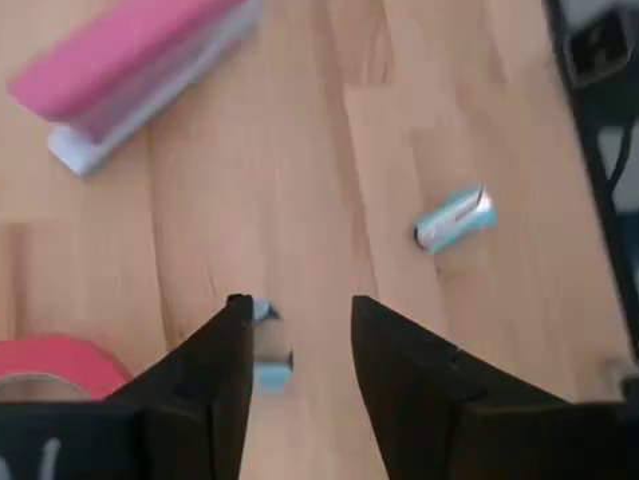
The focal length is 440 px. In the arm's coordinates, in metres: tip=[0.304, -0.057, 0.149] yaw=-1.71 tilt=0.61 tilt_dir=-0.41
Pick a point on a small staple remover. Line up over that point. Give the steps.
Small staple remover: pixel (272, 378)
Going straight down, the gripper lands at: (236, 335)
Offset right in the picture ≈ 0.017 m
Offset up in the picture ≈ -0.024 m
Picture right, in the arm's axes = (cos(yaw), sin(yaw)) = (cos(-1.71), sin(-1.71)) = (-0.139, -0.990)
Picture up, in the arm's axes = (-sin(yaw), cos(yaw)) = (0.990, -0.139)
Move = offset right × picture right + offset up × picture up = 0.017 × (-0.139, -0.990) + (-0.024) × (0.990, -0.139) = (-0.026, -0.013) m
New position = tip + move = (0.304, -0.057) + (-0.026, -0.013) = (0.278, -0.070) m
Distance to move = √((-0.026)² + (-0.013)²) = 0.029 m
Lined up already (within 0.02 m)? 0.029 ≥ 0.02, so no
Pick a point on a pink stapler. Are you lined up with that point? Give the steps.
Pink stapler: pixel (131, 74)
Going straight down, the gripper lands at: (236, 335)
Offset right in the picture ≈ -0.061 m
Offset up in the picture ≈ 0.124 m
Picture right, in the arm's axes = (cos(yaw), sin(yaw)) = (cos(-1.71), sin(-1.71)) = (-0.139, -0.990)
Picture up, in the arm's axes = (-sin(yaw), cos(yaw)) = (0.990, -0.139)
Move = offset right × picture right + offset up × picture up = -0.061 × (-0.139, -0.990) + 0.124 × (0.990, -0.139) = (0.131, 0.043) m
New position = tip + move = (0.304, -0.057) + (0.131, 0.043) = (0.435, -0.014) m
Distance to move = √(0.131² + 0.043²) = 0.138 m
Lined up (within 0.02 m)? 0.138 ≥ 0.02, so no
